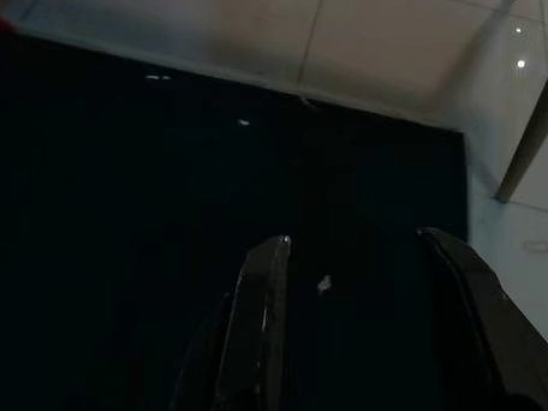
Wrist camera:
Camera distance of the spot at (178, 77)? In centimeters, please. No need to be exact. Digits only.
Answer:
96
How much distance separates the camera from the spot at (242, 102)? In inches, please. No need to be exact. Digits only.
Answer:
37
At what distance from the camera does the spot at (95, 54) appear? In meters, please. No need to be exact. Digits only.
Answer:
0.97
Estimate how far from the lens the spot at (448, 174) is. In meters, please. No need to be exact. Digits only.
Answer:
0.92
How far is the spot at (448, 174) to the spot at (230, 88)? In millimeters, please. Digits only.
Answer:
458
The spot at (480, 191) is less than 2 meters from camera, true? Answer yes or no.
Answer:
yes
